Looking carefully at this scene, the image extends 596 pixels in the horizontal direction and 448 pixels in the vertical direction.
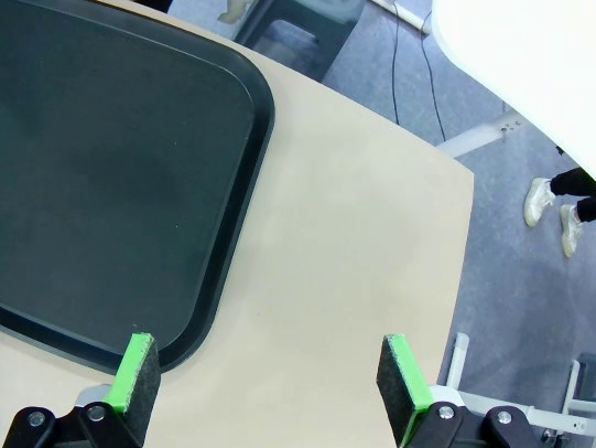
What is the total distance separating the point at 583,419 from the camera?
854 mm

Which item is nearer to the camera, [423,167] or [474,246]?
[423,167]

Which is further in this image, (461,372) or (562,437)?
(562,437)

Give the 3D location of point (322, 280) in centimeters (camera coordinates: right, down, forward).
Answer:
(2.0, 4.6, 32.2)

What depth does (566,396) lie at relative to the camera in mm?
1597

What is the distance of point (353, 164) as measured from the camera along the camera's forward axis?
35.1 centimetres

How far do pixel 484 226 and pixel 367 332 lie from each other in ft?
4.481

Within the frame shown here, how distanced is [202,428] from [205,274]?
4.68 inches

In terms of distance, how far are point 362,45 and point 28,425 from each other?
1599 millimetres

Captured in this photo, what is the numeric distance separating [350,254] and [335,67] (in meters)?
1.201

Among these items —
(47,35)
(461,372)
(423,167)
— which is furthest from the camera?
(461,372)

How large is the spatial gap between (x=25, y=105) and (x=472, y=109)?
1741 mm

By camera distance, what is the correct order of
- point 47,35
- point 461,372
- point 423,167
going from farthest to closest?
point 461,372, point 423,167, point 47,35

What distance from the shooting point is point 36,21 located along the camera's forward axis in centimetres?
25.8

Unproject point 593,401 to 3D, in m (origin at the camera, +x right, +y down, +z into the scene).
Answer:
(1.514, 0.902, 1.475)

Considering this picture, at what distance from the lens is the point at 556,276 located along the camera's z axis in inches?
65.36

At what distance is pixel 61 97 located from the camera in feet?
0.859

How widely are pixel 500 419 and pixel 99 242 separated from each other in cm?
26.2

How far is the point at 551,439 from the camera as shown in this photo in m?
1.519

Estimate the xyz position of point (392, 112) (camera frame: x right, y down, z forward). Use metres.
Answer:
(0.360, -0.421, 1.438)

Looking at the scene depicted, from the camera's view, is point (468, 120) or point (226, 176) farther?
point (468, 120)

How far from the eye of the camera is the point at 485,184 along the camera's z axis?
1545 mm

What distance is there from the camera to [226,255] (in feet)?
0.925
